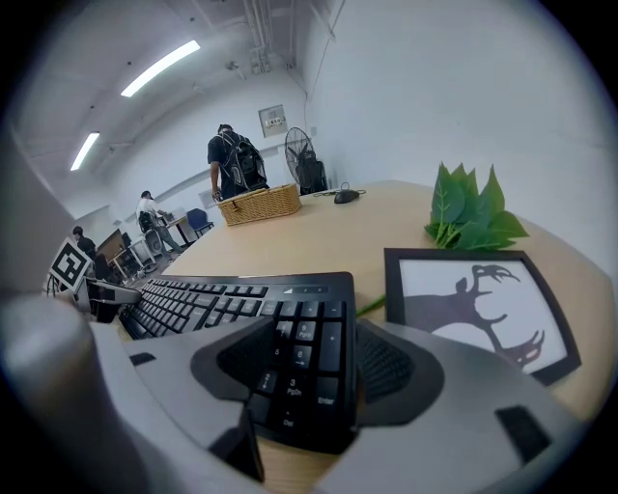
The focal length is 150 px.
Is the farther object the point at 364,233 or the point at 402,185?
the point at 402,185

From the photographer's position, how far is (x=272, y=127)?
2.093 meters

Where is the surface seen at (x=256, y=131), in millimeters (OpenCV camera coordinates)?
(-989, -2054, 2086)

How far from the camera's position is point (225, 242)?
14.99 inches

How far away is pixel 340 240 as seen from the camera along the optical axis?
0.841 ft

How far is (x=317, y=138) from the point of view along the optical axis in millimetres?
2052

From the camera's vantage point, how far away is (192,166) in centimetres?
216.8

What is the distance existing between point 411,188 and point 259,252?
602mm

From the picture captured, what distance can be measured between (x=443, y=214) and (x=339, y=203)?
329 millimetres

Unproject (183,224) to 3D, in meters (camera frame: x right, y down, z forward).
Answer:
(-2.920, -0.530, 2.669)

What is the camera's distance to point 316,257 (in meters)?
0.227

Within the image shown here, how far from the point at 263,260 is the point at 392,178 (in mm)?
852

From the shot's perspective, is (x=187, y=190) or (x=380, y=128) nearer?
(x=380, y=128)

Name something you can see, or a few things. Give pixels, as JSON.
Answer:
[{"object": "leaf sprig", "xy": [468, 207]}]

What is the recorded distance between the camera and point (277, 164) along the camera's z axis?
2468mm

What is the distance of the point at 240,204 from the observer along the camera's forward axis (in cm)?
47.5

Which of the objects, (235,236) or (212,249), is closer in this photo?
(212,249)

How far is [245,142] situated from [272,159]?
5.034 ft
